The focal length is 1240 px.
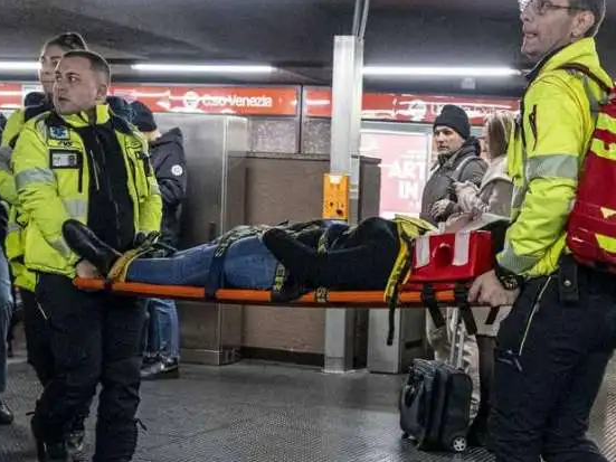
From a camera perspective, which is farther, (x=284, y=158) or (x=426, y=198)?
(x=284, y=158)

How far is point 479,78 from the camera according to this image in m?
15.5

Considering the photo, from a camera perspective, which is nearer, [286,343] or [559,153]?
[559,153]

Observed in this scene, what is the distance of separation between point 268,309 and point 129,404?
16.5 ft

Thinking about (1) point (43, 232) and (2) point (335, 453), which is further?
(2) point (335, 453)

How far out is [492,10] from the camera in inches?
581

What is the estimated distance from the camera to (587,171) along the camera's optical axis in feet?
11.2

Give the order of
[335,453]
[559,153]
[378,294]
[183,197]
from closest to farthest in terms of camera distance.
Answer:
1. [559,153]
2. [378,294]
3. [335,453]
4. [183,197]

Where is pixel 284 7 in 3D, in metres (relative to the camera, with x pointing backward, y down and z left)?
(-14.72, -2.64, 0.28)

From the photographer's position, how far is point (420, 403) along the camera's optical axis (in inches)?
243

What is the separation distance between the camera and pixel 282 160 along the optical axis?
31.7 ft

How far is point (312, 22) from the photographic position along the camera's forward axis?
1524 cm

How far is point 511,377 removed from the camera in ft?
11.6

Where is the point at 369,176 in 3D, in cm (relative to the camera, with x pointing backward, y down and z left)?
(-971, -43, -48)

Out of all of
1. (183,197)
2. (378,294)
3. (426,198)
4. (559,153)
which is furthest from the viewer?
(183,197)

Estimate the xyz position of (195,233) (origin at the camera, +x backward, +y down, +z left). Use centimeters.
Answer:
(-950, 2, 87)

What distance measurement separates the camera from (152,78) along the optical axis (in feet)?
53.1

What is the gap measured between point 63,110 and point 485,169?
2.80 meters

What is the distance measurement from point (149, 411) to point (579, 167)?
4103 millimetres

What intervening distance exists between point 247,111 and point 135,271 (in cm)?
1139

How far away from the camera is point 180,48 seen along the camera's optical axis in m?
15.0

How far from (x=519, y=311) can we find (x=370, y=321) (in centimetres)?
572

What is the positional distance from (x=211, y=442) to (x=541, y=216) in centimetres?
318
